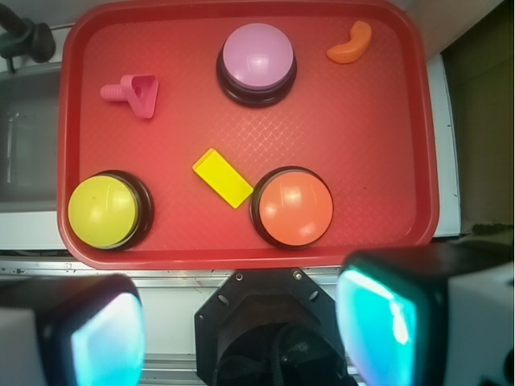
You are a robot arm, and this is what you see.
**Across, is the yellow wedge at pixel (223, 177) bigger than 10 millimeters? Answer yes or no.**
Yes.

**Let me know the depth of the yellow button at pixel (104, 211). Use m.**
From where the picture was taken, the yellow button at pixel (104, 211) is about 0.25 meters away.

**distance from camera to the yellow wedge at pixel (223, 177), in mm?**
The yellow wedge at pixel (223, 177) sits 286 millimeters from the camera.

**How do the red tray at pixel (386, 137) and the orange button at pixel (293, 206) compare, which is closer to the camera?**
Of the red tray at pixel (386, 137) and the orange button at pixel (293, 206), the lower depth value goes to the orange button.

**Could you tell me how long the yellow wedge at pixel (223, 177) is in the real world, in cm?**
At its longest, the yellow wedge at pixel (223, 177) measures roughly 7 centimeters.

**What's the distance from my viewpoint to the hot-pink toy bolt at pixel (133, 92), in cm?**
The camera is separated from the hot-pink toy bolt at pixel (133, 92) by 27 centimeters.

